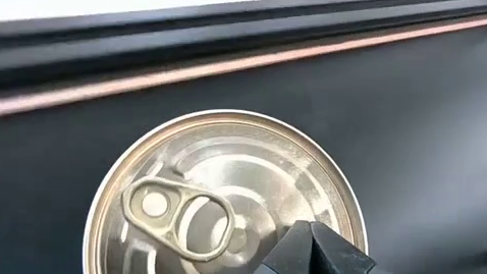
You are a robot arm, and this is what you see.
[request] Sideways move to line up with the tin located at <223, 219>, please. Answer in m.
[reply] Something like 0.030 metres left.
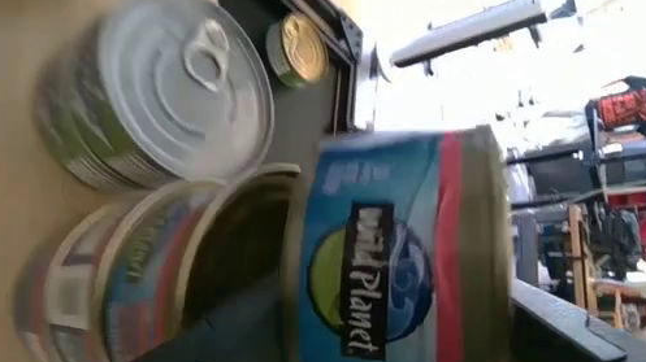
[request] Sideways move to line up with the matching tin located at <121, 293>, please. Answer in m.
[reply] Something like 0.074 metres left.
